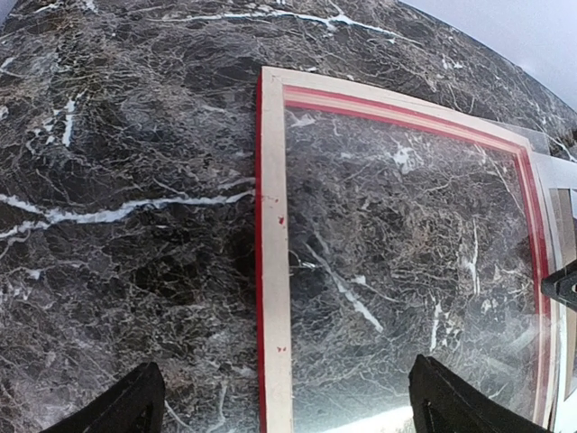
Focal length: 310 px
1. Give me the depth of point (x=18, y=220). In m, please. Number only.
0.157
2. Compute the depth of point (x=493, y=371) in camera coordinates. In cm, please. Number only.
22.6
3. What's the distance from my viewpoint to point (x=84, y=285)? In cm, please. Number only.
16.2
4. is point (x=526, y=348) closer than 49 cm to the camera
Yes.
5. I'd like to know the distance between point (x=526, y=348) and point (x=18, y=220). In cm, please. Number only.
47.9
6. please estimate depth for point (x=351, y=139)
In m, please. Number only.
0.235
